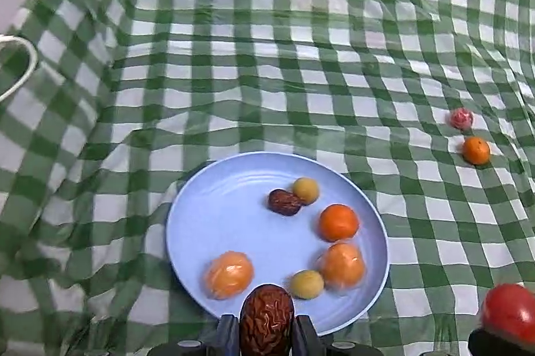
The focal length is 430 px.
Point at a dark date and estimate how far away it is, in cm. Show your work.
Pixel: (284, 202)
Edge pixels: (267, 196), (300, 208)
Apparent size = √((300 − 267)² + (208 − 196)²) = 35 px
Physical size ≈ 3.3 cm
Distance from the camera = focal length × physical size ÷ apparent size = 430 × 3.3 ÷ 35 = 40.5 cm
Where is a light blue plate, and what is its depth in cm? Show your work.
Pixel: (223, 217)
Edge pixels: (165, 224), (388, 254)
Apparent size = √((388 − 165)² + (254 − 224)²) = 225 px
Physical size ≈ 20.2 cm
Distance from the camera = focal length × physical size ÷ apparent size = 430 × 20.2 ÷ 225 = 38.6 cm
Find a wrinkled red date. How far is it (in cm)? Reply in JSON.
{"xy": [267, 325], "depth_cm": 13.9}
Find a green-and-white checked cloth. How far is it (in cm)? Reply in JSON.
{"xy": [338, 11], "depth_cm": 62.5}
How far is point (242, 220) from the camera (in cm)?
40.1
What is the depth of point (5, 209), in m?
0.261
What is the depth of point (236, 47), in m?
0.580
